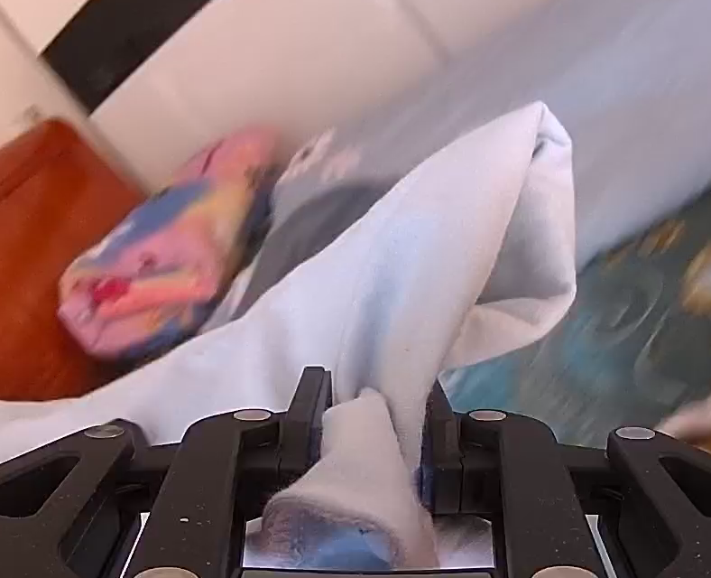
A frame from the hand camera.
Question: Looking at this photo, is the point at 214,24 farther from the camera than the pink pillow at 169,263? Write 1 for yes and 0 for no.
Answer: 1

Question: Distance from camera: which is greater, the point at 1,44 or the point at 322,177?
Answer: The point at 1,44.

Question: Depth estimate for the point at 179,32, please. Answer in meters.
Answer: 1.93 meters.

